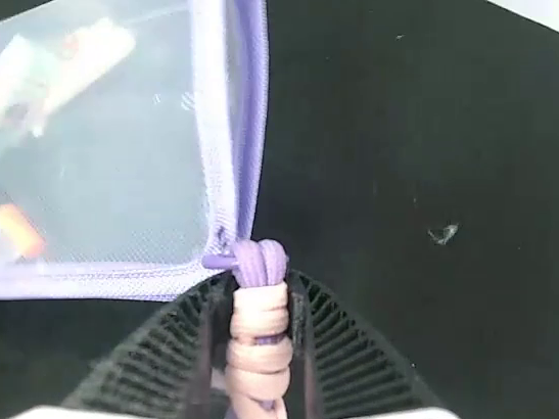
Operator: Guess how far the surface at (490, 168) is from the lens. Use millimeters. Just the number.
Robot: 306
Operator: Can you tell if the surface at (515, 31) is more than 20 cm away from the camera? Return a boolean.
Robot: True
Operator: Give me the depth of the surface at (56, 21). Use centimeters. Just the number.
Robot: 26.6
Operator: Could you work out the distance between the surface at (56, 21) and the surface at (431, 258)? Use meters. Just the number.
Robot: 0.265
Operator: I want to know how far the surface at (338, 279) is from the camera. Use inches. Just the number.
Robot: 11.3
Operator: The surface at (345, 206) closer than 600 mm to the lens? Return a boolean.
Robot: True
